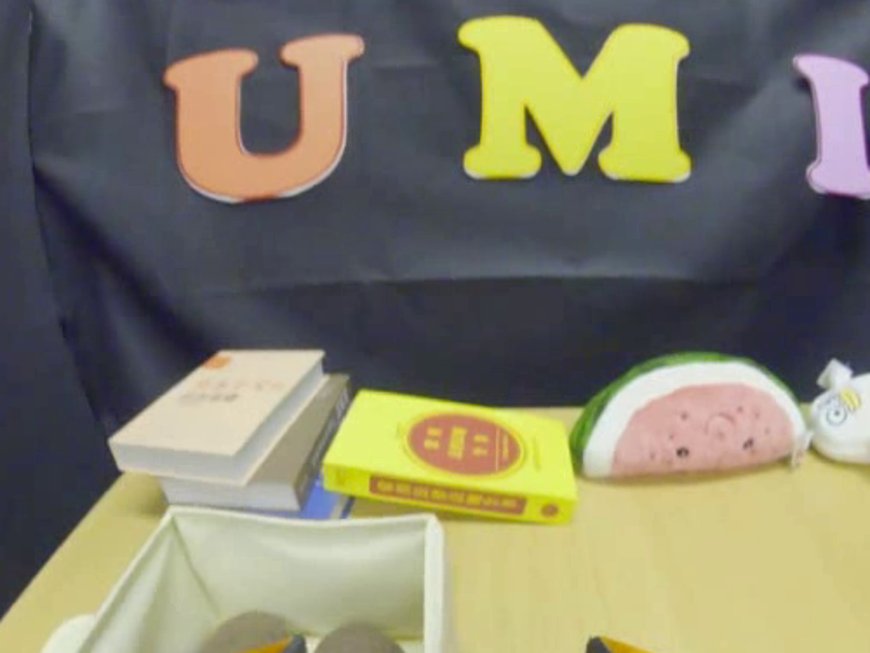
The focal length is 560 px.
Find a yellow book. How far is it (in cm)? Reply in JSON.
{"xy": [425, 451], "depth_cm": 60.2}
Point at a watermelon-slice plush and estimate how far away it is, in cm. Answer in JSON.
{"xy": [696, 413], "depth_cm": 61.4}
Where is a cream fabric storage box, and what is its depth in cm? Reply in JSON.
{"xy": [333, 573], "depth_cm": 34.5}
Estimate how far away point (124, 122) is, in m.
0.729
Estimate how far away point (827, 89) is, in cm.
67.4
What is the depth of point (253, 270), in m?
0.861
